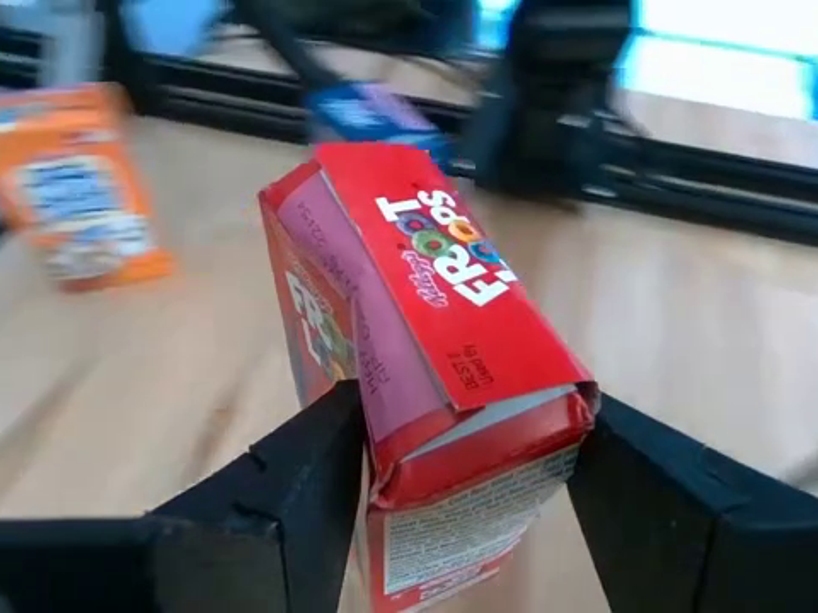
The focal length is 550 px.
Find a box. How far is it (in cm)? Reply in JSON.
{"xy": [430, 368], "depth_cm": 7.8}
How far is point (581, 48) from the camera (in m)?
0.348
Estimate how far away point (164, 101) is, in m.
0.495
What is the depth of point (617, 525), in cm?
7.9
